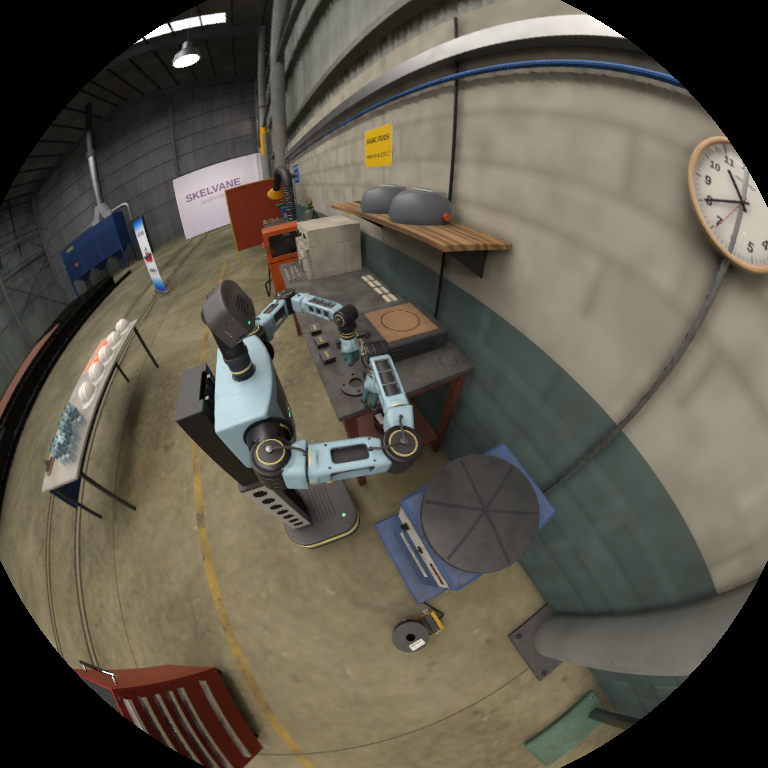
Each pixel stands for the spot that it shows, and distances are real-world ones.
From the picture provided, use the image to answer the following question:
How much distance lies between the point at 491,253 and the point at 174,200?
23810 mm

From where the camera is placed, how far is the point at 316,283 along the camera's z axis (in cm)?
184.0

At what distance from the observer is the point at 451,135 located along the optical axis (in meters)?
0.678

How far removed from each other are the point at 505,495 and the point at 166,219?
24651 millimetres

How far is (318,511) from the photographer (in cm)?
129.9

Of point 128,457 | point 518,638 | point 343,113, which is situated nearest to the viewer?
point 518,638

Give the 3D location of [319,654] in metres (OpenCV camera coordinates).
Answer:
(-0.378, 1.583, 0.845)

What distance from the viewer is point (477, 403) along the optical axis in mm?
1276

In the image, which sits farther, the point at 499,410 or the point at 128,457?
the point at 128,457

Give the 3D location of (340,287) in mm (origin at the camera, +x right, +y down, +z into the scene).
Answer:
(-322, -714, 1773)

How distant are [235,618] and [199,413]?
1.586 metres

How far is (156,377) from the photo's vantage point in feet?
7.814

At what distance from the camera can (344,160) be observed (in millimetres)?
1603

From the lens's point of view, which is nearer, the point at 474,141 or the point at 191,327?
the point at 474,141

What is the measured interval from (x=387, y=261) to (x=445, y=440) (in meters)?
1.337

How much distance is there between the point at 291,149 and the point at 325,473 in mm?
5250

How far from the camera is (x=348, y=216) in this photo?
6.514 ft

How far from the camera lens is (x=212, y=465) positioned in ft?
5.540

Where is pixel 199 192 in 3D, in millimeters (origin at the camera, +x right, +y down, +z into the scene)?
(-10371, -10765, 8690)

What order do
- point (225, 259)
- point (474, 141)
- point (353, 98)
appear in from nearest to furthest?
point (474, 141), point (353, 98), point (225, 259)

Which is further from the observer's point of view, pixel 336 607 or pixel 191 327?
pixel 191 327

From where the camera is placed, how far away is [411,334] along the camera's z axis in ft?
3.839

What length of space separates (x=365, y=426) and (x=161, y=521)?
75.43 inches
